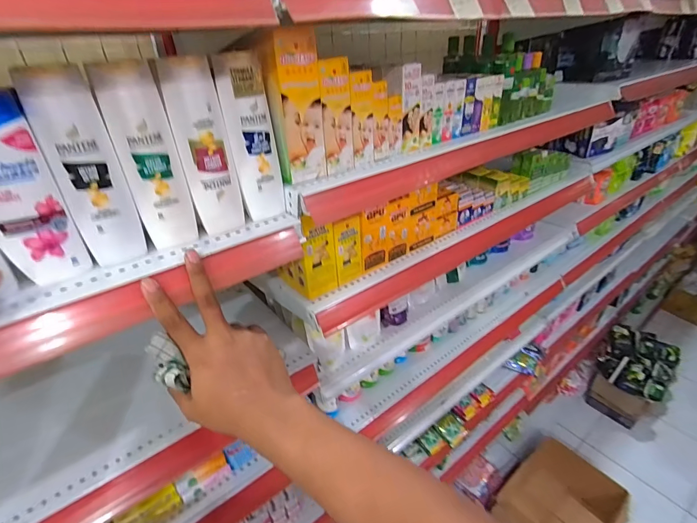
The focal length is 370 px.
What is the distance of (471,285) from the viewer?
93.0 cm

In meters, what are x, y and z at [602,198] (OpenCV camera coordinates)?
(0.772, -0.191, 1.111)

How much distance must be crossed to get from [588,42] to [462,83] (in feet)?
1.828

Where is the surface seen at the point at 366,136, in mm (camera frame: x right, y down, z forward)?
(26, -176, 515)

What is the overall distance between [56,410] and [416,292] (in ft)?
2.094

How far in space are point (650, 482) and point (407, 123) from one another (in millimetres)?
1875

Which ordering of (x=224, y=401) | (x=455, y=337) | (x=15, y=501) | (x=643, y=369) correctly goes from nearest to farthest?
(x=224, y=401) < (x=15, y=501) < (x=455, y=337) < (x=643, y=369)

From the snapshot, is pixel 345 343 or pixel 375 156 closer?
pixel 375 156

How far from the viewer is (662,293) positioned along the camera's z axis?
226.1cm

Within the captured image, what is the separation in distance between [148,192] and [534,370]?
1.303 m

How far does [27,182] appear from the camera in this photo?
0.315 m

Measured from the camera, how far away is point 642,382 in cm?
157.4

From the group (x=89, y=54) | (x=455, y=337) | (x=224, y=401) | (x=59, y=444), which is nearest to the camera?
(x=224, y=401)

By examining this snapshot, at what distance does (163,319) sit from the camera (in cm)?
35.3

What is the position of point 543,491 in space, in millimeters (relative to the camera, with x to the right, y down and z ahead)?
(800, 944, 1503)

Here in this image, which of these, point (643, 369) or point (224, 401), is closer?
point (224, 401)

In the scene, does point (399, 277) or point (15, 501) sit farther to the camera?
point (399, 277)

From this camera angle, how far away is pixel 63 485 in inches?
16.76

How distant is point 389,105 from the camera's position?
0.519 m

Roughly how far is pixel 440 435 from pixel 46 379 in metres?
0.942

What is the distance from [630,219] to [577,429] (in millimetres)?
963

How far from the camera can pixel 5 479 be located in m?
0.444

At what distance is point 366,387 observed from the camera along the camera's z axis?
2.604ft
